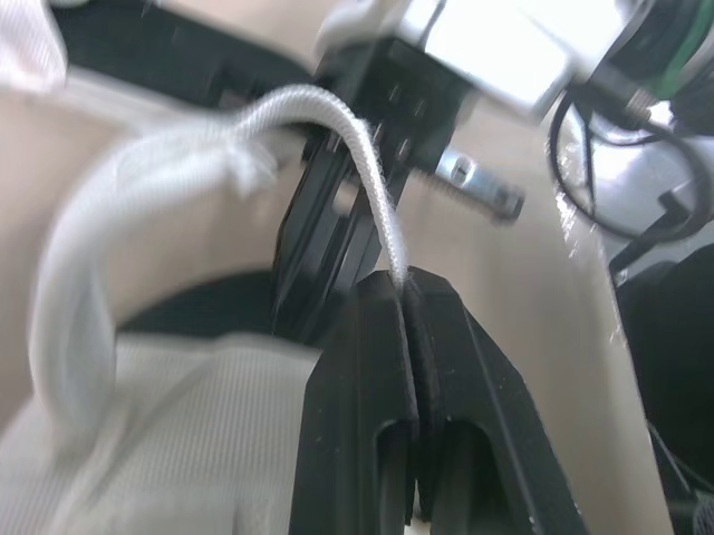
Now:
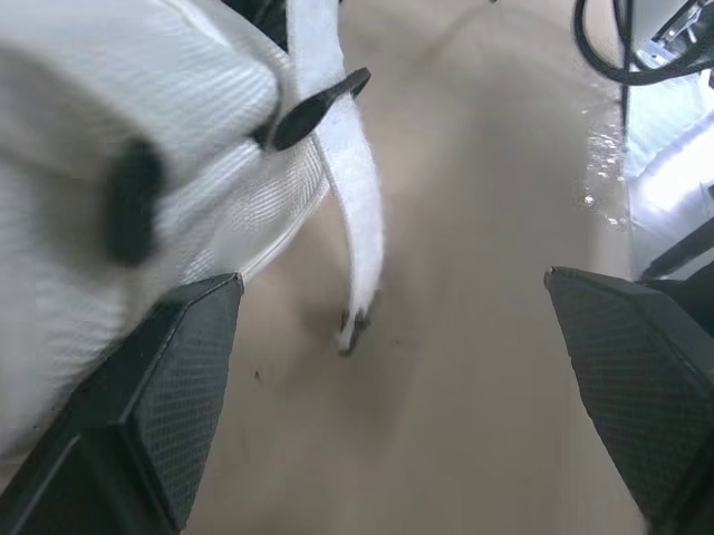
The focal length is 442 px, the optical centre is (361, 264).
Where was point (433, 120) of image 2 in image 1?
[433, 261]
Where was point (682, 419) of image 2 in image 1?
on the gripper
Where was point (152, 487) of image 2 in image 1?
on the gripper
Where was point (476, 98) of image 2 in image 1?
[464, 218]
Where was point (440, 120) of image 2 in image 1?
[439, 259]
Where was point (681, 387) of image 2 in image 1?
on the gripper
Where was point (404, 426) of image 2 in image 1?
out of view
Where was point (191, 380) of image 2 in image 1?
on the gripper
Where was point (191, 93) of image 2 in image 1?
out of view
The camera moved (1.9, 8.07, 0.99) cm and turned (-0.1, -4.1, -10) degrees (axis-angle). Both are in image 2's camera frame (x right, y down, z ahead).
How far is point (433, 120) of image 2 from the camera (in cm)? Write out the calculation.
Match in image 1: (433, 261)
Lens distortion: small
With the camera's turn undone = (433, 261) rotated by (0.1, 4.1, 10) degrees = (465, 276)
Parallax in y = 276 - 120 = 156 px
Pixels from centre = 276 - 264 = 12 px
Depth = (focal length * move down - pixels from centre * move ahead) / parallax = (442 * 8.07 - 12 * 0.99) / 156 = (3566.94 - 11.88) / 156 = 3555.06 / 156 = 22.8 cm
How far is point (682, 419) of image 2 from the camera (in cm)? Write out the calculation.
Match in image 1: it moves with the camera, so can't triangulate
Estimated depth ≈ 6.1 cm
